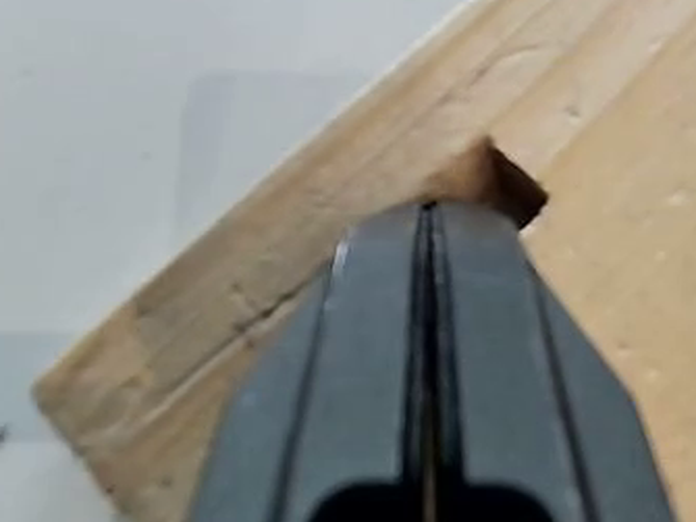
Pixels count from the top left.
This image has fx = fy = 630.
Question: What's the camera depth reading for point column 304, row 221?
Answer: Around 10.0 cm.

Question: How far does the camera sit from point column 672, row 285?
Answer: That's 9.4 cm.

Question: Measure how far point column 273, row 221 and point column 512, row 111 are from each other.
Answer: About 4.3 cm.

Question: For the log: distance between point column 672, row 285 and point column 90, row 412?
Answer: Close to 8.8 cm.

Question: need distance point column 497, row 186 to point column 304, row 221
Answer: I get 3.4 cm.

